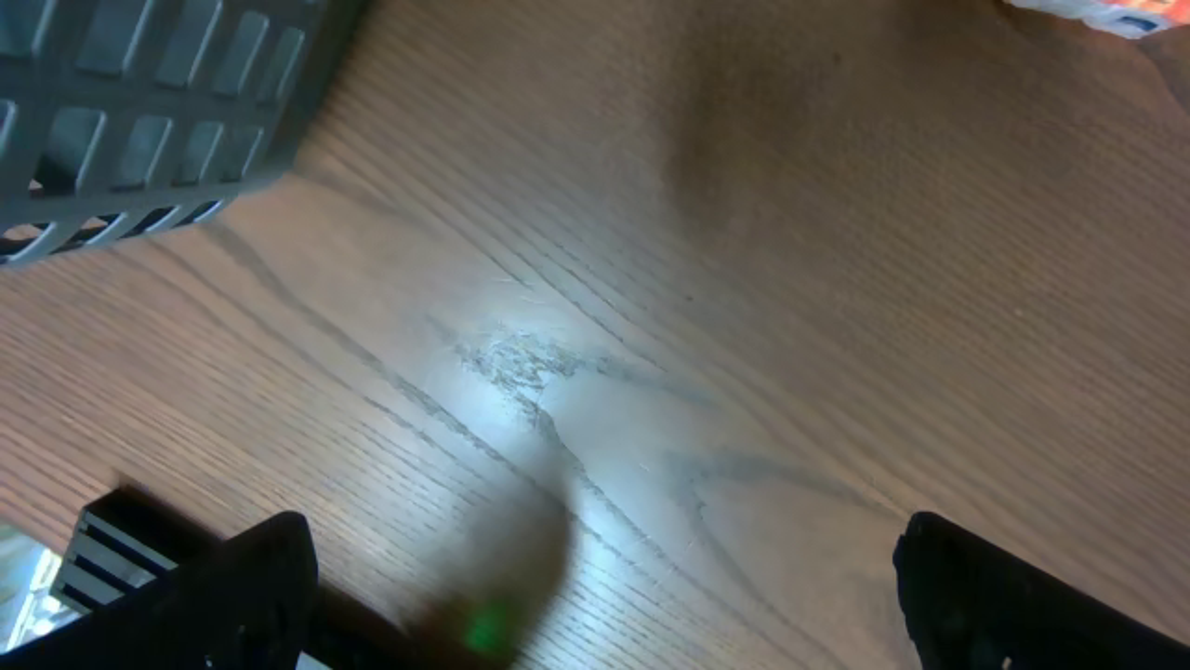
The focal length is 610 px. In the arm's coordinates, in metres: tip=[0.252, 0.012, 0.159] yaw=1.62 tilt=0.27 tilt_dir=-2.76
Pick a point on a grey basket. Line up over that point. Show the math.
Grey basket: at (162, 92)
Where the gripper would land: (633, 338)
Error right in the picture ≈ -0.122 m
Error up in the picture ≈ 0.083 m
Picture right, in the arm's axes = (cos(yaw), sin(yaw)) = (cos(1.62), sin(1.62)) = (-0.049, 0.999)
Picture up, in the arm's axes = (-sin(yaw), cos(yaw)) = (-0.999, -0.049)
Move = error right · picture right + error up · picture up = -0.122 · (-0.049, 0.999) + 0.083 · (-0.999, -0.049) = (-0.077, -0.126) m
Goal = tip + move = (0.252, 0.012) + (-0.077, -0.126) = (0.175, -0.114) m
Length of the move = √((-0.077)² + (-0.126)²) = 0.148 m
Lined up before moving (within 0.02 m)? 0.148 ≥ 0.02, so no
